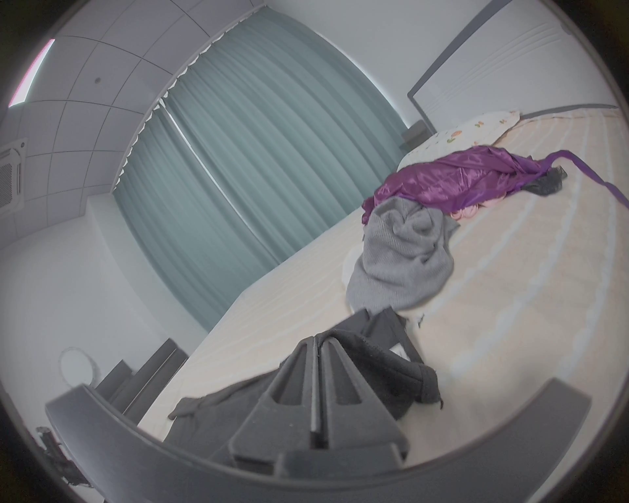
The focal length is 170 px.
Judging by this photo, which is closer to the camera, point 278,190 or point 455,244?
point 455,244

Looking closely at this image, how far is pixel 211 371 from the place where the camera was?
40.7 cm

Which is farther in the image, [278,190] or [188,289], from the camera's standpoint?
[188,289]

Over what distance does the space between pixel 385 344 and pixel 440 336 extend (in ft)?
0.197

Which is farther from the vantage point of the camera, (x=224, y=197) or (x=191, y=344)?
(x=191, y=344)

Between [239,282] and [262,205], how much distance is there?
2.847 ft

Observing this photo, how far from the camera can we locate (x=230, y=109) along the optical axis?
119.5 cm

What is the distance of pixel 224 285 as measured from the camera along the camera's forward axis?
177.1cm

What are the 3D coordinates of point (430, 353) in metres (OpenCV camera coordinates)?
(0.117, 0.101, 0.133)

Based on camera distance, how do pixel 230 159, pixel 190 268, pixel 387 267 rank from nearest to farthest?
pixel 387 267, pixel 230 159, pixel 190 268

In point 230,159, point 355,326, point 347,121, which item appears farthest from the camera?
point 230,159

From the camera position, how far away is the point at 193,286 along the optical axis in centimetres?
182.6

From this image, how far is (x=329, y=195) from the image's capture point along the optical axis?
4.628 feet

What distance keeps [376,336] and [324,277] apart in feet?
1.084

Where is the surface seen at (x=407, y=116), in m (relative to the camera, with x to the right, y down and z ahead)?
(0.761, -1.103, 1.045)

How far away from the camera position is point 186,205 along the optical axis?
1514 millimetres

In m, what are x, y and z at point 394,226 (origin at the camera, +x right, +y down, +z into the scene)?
(0.120, -0.039, 0.237)

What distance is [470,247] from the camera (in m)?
0.199

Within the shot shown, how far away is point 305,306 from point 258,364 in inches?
6.72

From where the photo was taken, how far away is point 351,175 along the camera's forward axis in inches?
52.95

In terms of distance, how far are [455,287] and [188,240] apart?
2.167 metres

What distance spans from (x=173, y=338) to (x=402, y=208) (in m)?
2.618

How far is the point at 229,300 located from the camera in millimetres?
1834
